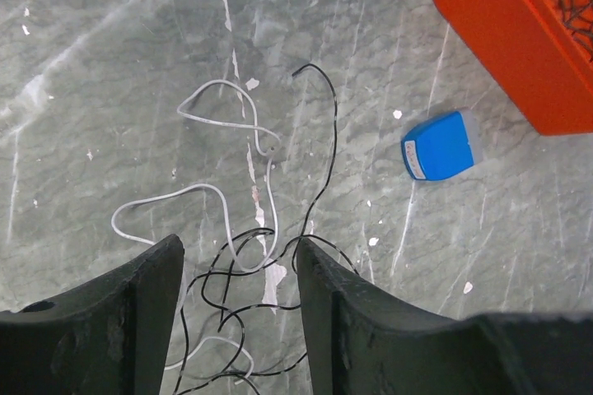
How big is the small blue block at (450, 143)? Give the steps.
Physical size ≈ 5.6 cm
Edges: (405, 162), (478, 133)
Size in pixels = √((478 - 405)² + (162 - 133)²) = 79 px
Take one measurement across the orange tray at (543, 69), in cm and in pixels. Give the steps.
Physical size ≈ 5.9 cm
Edges: (498, 82), (565, 27)
Size in pixels = √((565 - 498)² + (82 - 27)²) = 87 px
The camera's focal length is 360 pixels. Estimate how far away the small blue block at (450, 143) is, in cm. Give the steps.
Depth = focal length · physical size / size in pixels = 360 · 5.6 / 79 = 25.5 cm
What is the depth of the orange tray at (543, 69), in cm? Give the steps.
Depth = focal length · physical size / size in pixels = 360 · 5.9 / 87 = 24.4 cm
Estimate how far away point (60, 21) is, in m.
0.19
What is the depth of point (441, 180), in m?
0.28
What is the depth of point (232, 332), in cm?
23.4
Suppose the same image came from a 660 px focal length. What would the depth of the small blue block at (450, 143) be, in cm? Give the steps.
Depth = focal length · physical size / size in pixels = 660 · 5.6 / 79 = 46.8 cm
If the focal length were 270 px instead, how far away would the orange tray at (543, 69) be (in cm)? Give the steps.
Depth = focal length · physical size / size in pixels = 270 · 5.9 / 87 = 18.3 cm
